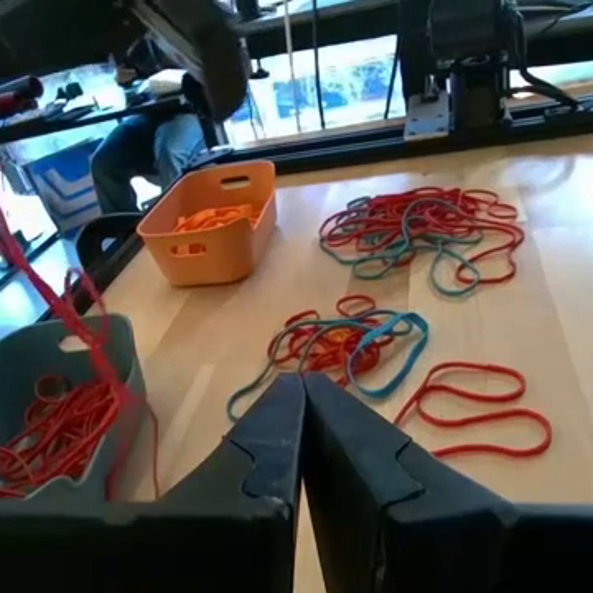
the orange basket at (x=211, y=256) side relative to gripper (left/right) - Left
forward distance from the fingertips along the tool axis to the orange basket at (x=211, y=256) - 34 cm
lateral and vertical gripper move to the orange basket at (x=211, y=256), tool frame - 5 cm to the left / 6 cm down
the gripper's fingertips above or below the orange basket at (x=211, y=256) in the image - Below
